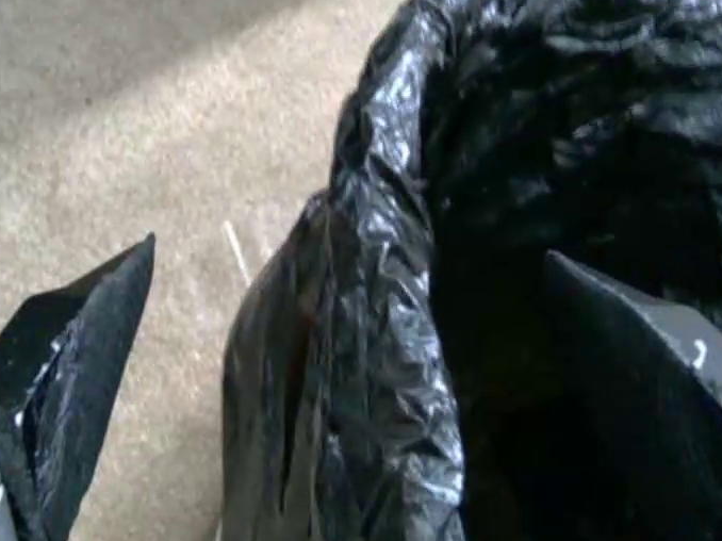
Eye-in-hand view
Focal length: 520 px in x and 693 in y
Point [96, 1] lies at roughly 433mm from the camera.
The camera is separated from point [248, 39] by 497mm.
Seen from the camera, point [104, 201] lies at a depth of 377mm.
